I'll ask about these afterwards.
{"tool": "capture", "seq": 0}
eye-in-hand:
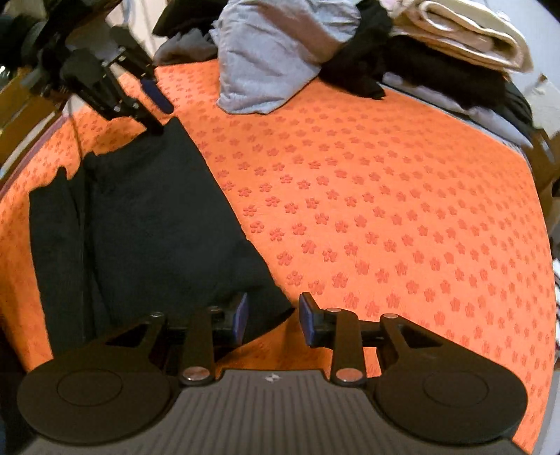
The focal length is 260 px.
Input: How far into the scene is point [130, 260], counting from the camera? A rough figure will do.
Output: 191 mm
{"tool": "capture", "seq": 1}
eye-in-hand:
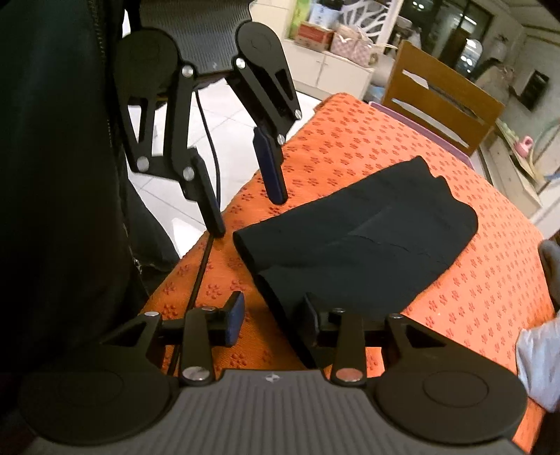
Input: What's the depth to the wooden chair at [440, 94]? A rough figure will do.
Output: 679 mm
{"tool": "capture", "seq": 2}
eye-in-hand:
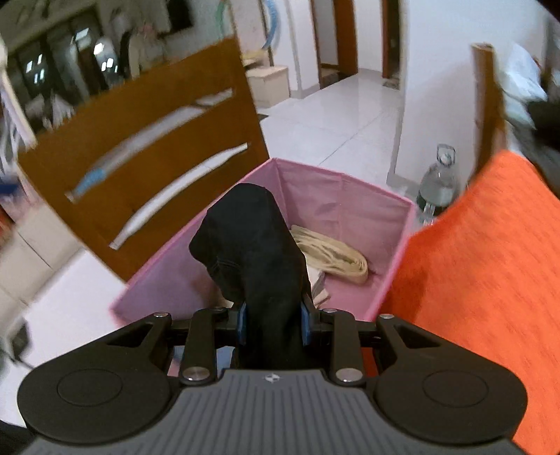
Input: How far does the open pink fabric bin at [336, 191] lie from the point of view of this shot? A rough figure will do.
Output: 427 mm
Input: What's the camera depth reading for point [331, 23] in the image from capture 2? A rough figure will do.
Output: 2647 mm
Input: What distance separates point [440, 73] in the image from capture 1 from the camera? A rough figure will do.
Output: 621 mm
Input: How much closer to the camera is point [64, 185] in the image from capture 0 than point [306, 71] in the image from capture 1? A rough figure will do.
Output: 1786 mm
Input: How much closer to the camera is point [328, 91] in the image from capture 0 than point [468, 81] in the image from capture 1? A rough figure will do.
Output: 255 mm
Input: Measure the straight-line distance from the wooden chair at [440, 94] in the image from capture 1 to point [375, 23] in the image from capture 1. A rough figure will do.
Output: 1720 mm
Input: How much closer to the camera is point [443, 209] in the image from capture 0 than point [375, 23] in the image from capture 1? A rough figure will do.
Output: 1391 mm
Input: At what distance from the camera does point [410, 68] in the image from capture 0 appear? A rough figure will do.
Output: 303 mm
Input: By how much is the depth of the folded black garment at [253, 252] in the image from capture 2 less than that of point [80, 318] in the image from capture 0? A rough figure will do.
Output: 36 mm
